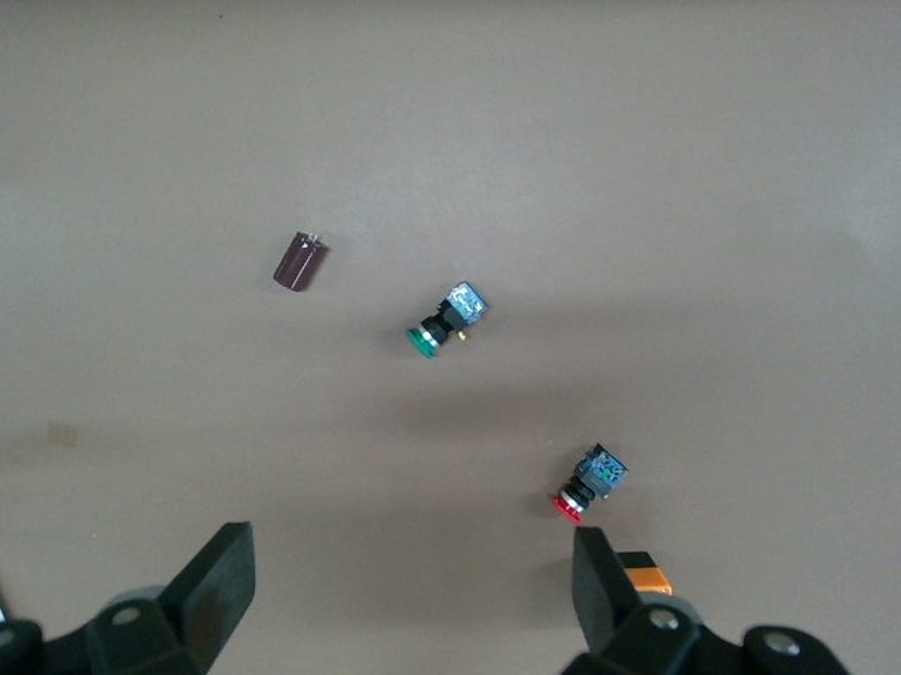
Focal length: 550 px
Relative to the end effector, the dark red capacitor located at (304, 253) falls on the left.
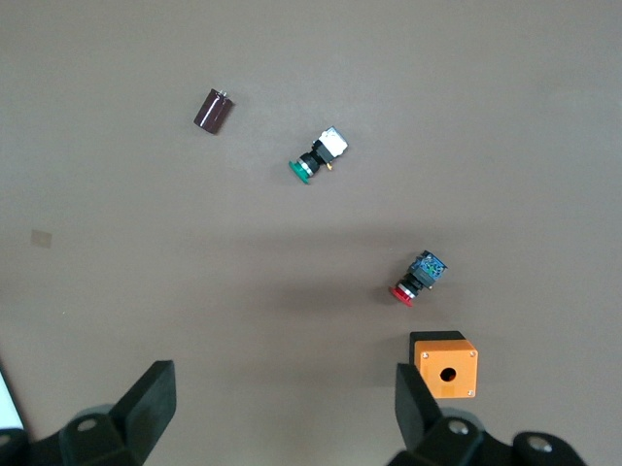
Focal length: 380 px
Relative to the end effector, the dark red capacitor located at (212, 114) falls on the left.
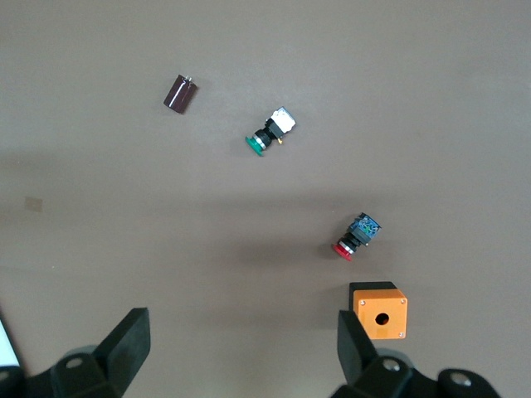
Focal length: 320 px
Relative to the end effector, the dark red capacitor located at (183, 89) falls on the left.
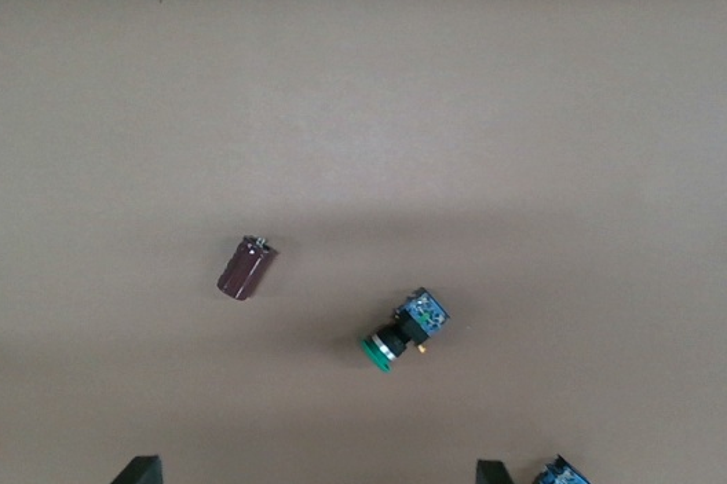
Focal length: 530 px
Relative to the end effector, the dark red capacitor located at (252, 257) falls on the left.
